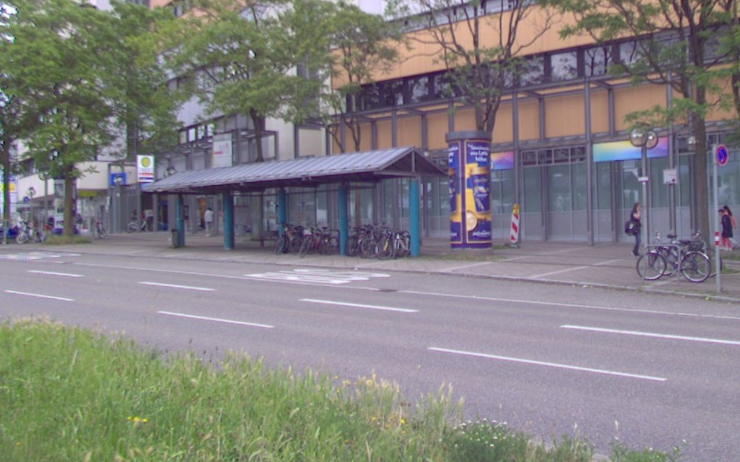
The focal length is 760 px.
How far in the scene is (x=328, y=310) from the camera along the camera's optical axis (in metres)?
13.9

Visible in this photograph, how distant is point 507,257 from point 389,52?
37.4ft

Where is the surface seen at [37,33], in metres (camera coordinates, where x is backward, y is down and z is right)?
(-38.73, -9.32, -15.87)

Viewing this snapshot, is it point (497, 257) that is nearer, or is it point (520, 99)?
point (497, 257)

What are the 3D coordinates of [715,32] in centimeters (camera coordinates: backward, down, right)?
(-1857, -503, 898)

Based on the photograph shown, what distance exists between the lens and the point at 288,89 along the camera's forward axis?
29601 mm

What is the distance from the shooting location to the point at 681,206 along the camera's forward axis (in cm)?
2869

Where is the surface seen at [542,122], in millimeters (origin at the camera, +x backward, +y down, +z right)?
(-32564, -4662, 7638)

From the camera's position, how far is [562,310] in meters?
13.5

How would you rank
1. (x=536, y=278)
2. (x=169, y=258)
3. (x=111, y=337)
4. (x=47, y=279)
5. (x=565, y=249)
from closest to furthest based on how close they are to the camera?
(x=111, y=337) → (x=536, y=278) → (x=47, y=279) → (x=565, y=249) → (x=169, y=258)

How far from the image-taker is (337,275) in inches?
884

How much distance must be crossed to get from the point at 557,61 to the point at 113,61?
22.6m

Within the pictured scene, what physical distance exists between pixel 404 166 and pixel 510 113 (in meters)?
8.96

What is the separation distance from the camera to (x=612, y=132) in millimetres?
30315

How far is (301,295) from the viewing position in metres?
16.8

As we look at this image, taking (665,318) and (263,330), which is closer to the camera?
(263,330)

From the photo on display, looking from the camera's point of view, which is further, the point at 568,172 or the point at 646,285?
the point at 568,172

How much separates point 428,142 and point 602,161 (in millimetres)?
10797

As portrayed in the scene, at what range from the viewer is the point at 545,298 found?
15659mm

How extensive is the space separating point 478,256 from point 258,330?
14.8 meters

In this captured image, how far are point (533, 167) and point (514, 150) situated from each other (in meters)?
2.78

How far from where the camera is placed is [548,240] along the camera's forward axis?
32.7m

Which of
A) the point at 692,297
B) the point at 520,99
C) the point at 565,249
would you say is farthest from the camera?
the point at 520,99
